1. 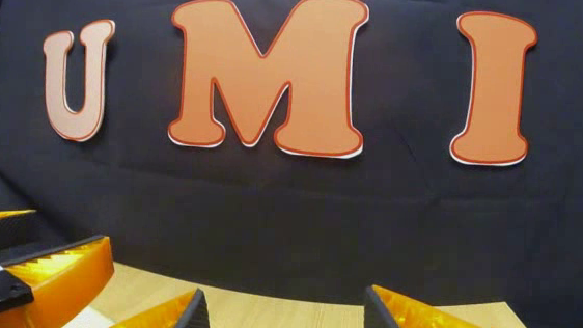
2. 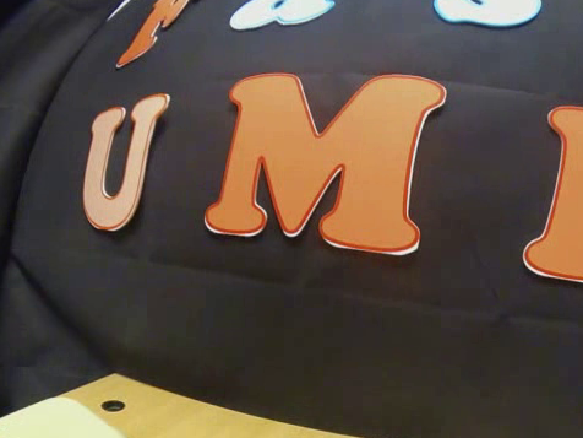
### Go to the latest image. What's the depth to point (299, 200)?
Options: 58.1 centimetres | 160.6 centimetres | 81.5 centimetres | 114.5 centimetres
58.1 centimetres

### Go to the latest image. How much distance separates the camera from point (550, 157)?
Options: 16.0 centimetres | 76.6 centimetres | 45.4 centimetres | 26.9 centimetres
45.4 centimetres

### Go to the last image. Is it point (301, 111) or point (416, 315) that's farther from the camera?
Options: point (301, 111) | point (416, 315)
point (301, 111)

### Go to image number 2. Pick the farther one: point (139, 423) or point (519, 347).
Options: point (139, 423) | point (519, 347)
point (139, 423)

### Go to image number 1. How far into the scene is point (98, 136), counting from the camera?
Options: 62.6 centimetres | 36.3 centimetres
62.6 centimetres

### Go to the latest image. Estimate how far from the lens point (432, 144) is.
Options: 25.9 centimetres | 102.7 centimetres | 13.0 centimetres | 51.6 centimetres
51.6 centimetres

